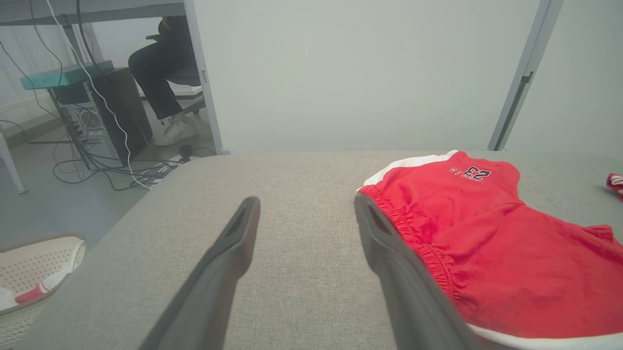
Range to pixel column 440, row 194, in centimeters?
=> 35.8
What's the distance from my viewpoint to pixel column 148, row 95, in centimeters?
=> 150.0
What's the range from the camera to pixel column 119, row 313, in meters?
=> 0.238
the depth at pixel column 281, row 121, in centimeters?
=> 80.6
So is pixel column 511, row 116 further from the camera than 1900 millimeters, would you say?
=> no
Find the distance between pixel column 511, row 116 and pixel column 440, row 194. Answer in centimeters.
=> 69.0
